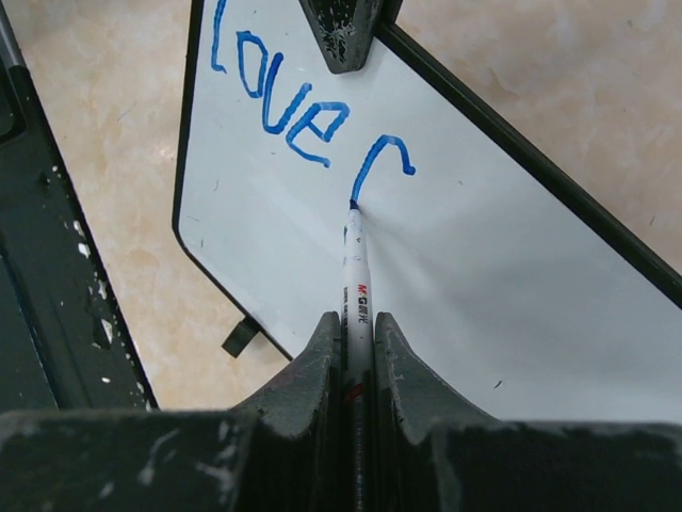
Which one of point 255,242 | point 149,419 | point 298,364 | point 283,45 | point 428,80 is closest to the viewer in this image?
point 149,419

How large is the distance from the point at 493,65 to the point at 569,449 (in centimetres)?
31.5

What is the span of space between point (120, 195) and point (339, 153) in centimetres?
23.1

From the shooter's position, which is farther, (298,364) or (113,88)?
(113,88)

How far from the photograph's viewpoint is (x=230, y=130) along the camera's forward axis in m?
0.212

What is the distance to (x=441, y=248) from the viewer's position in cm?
16.7

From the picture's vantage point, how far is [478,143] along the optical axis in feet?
0.445

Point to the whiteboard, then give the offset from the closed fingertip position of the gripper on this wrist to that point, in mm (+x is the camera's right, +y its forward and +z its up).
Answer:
(521, 321), offset (57, 12, -2)

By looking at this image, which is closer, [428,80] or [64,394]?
[428,80]

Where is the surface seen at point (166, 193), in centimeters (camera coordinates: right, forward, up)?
(-12.3, 33.8, 4.4)

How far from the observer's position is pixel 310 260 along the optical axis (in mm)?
226

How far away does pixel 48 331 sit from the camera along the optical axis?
35.0 centimetres

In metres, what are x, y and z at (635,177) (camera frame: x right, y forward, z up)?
(0.191, 0.283, 0.051)

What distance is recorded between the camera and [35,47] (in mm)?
356

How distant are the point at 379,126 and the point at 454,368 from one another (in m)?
0.108

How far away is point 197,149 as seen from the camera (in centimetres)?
23.6

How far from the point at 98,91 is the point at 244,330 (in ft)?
0.688

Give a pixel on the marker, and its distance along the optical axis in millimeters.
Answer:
[356,268], 155 millimeters

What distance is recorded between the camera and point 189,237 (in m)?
0.296
